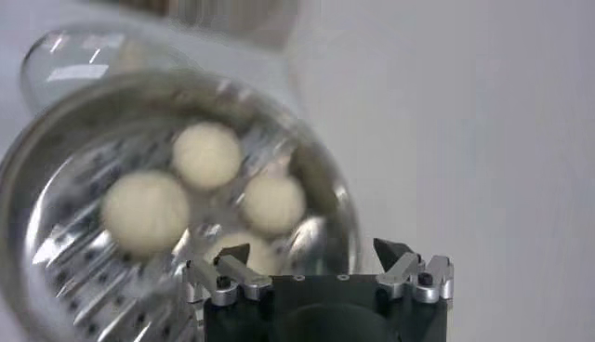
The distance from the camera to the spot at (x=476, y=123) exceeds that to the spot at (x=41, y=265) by 20 centimeters.
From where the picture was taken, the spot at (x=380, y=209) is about 57 centimeters away.
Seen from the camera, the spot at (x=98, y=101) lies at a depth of 27 centimeters.
